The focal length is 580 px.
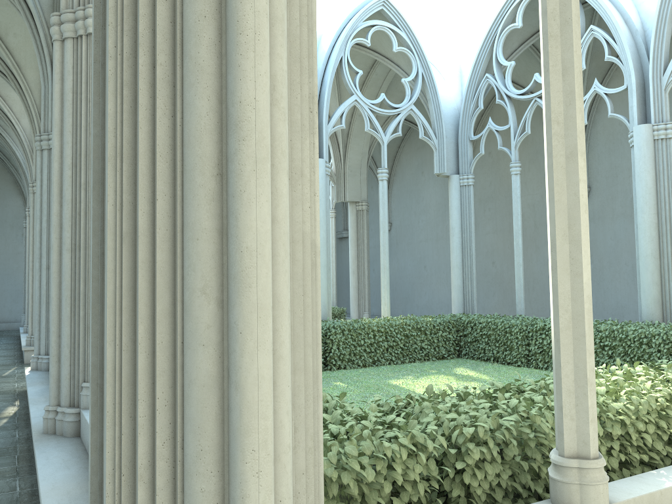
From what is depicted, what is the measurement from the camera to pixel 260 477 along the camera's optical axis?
159cm

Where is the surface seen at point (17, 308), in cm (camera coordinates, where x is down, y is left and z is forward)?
(232, 1317, 2406)

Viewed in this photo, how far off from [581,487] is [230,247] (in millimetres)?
1933

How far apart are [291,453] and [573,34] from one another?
222 cm

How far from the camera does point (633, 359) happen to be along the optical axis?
334 inches

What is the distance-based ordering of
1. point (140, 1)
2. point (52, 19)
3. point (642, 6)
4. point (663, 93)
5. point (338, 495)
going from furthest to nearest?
point (642, 6) → point (663, 93) → point (52, 19) → point (338, 495) → point (140, 1)

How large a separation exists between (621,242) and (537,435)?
13090 mm

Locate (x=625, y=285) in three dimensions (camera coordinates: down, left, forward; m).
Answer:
(0.82, -7.14, 14.37)

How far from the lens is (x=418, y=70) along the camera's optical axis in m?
12.9

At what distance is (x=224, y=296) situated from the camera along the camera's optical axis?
1.66m

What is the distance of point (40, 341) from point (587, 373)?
8.71m

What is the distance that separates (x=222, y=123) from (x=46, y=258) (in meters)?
8.54

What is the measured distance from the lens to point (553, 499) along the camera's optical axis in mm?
2602

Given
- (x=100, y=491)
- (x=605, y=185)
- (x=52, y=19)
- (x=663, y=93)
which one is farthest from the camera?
(x=605, y=185)

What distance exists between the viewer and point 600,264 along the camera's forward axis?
49.2 ft

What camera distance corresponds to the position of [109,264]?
1711 millimetres

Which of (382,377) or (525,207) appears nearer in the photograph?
(382,377)

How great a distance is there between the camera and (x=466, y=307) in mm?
13125

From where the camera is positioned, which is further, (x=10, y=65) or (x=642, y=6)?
(x=10, y=65)

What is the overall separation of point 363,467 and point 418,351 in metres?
8.89

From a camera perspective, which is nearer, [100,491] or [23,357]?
[100,491]

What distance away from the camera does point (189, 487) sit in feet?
5.31

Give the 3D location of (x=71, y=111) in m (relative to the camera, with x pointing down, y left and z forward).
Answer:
(-1.24, 2.33, 5.13)
